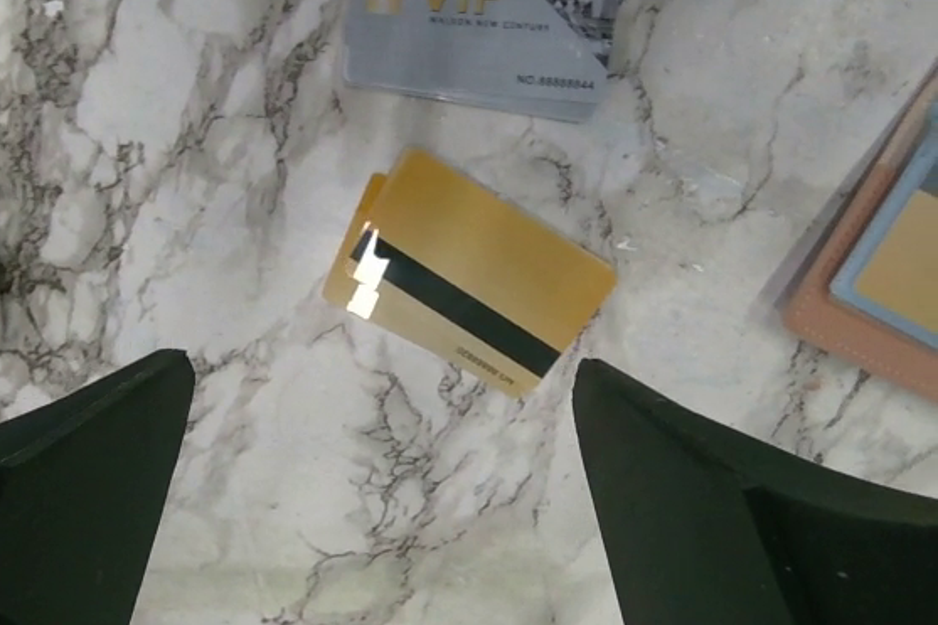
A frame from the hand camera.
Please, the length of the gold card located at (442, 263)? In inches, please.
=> About 3.6 in
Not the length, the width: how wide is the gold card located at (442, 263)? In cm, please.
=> About 6.3 cm
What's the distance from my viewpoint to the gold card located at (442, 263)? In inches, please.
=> About 9.5 in
